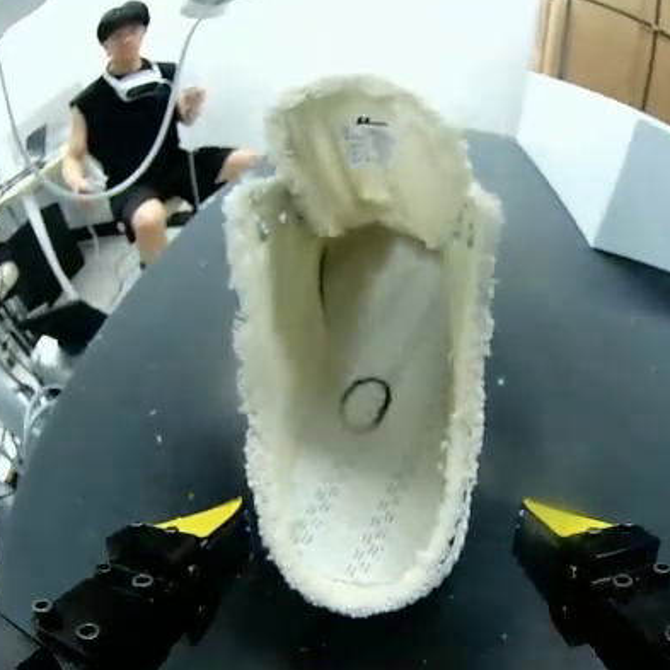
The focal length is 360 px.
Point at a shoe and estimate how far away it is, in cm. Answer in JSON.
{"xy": [360, 317], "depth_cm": 19.7}
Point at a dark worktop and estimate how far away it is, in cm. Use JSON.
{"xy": [640, 372], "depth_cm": 19.6}
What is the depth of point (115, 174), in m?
0.85
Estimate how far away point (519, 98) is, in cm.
98.2
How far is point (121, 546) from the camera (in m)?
0.06
